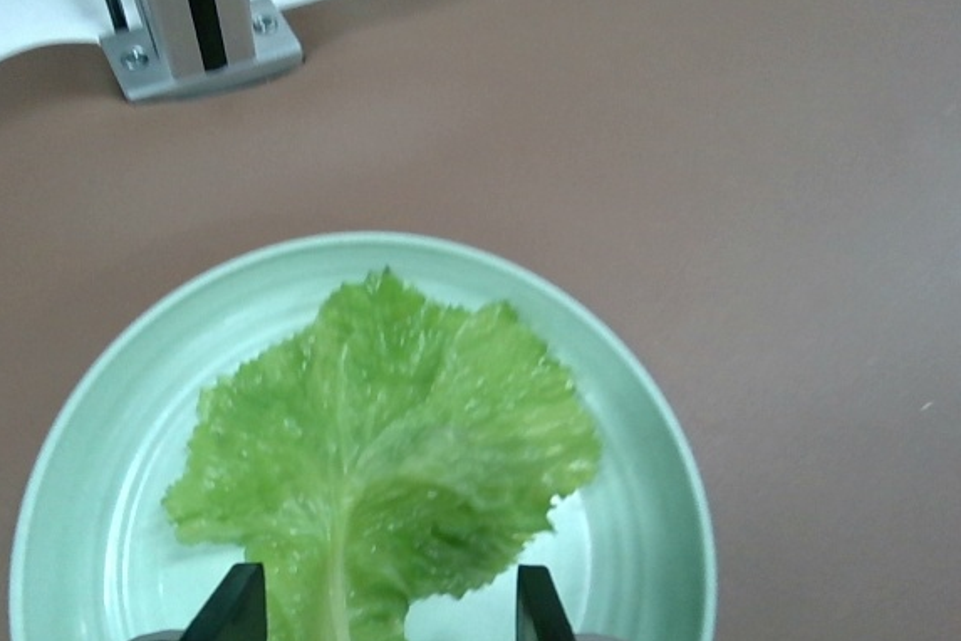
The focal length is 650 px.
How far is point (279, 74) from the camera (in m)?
0.290
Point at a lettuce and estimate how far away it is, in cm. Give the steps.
Location: (384, 469)
Edges: (199, 394), (460, 596)
Size in the image = sqrt((460 - 199)**2 + (596 - 394)**2) = 330 px
Actual size ~ 10.4 cm
Depth = focal length * actual size / size in the image = 650 * 10.4 / 330 = 20.5 cm
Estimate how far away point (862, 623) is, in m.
0.212
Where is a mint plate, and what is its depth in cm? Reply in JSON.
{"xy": [653, 469], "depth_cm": 21.2}
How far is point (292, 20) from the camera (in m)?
0.306
